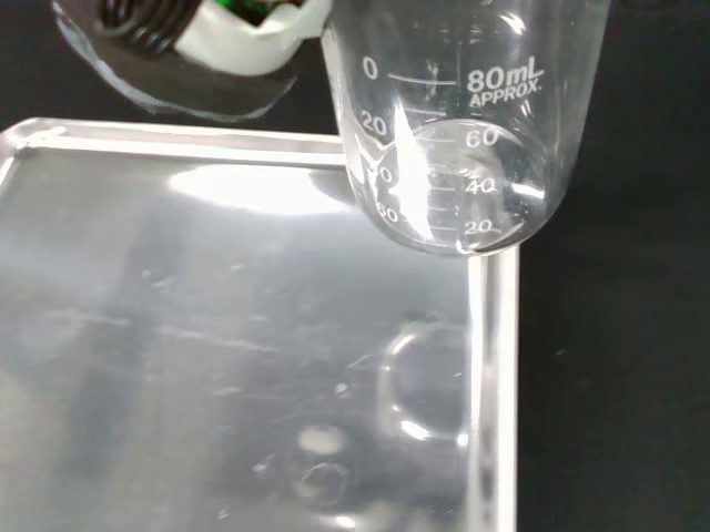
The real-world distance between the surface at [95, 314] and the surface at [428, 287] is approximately 106 millimetres.
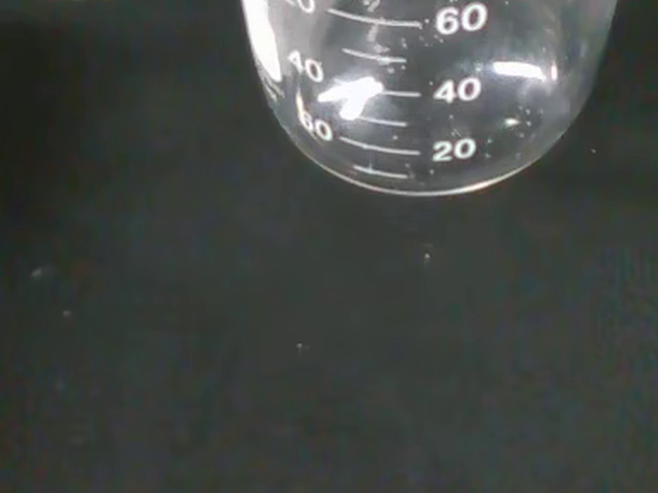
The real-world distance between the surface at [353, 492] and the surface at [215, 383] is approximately 43 millimetres.
